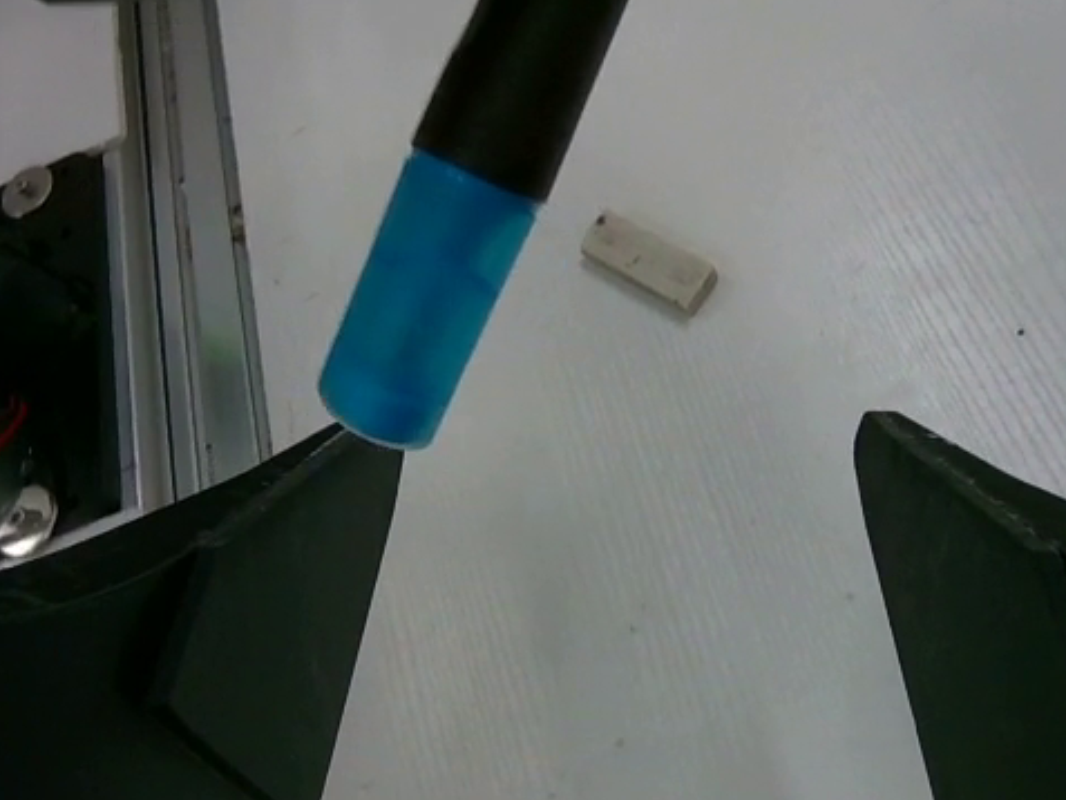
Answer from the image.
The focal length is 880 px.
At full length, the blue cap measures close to 3.2 cm.
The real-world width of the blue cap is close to 1.5 cm.
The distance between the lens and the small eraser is 34.7 cm.
